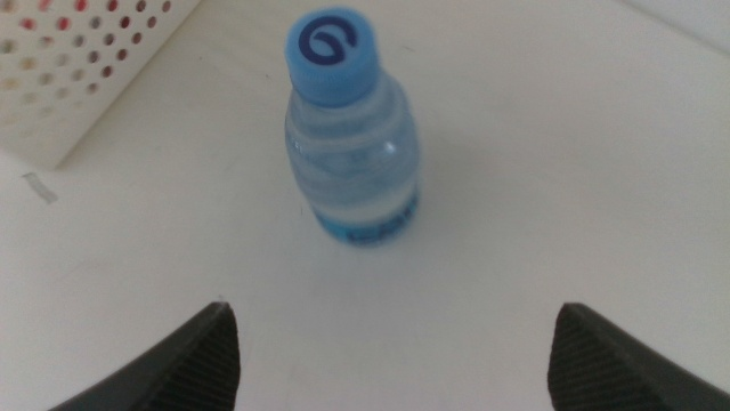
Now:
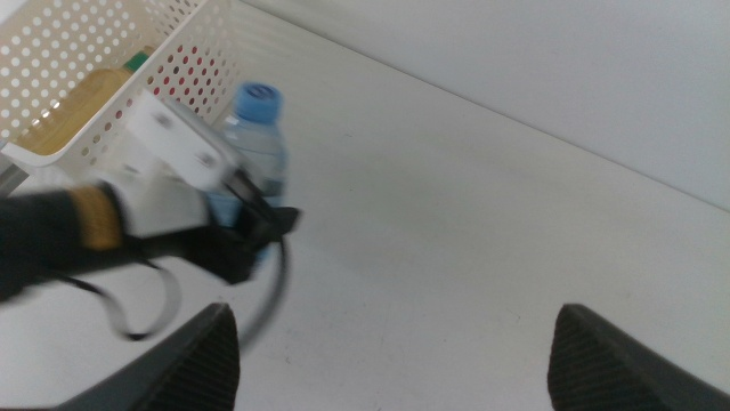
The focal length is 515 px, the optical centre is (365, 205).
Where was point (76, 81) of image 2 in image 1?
out of view
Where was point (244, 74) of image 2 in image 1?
out of view
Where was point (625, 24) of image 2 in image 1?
out of view
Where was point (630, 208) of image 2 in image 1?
out of view
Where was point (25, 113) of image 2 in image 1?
out of view
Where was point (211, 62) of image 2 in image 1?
out of view
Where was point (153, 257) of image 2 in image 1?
moved
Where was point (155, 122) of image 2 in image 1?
moved
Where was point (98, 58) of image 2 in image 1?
out of view
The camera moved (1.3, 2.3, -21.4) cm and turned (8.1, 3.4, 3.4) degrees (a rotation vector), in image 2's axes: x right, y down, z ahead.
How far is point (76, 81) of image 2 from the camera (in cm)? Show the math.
Match in image 1: out of view, so can't triangulate
Depth ≈ 61.8 cm
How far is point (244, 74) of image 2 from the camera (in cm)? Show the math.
Match in image 1: out of view, so can't triangulate
Depth ≈ 64.4 cm
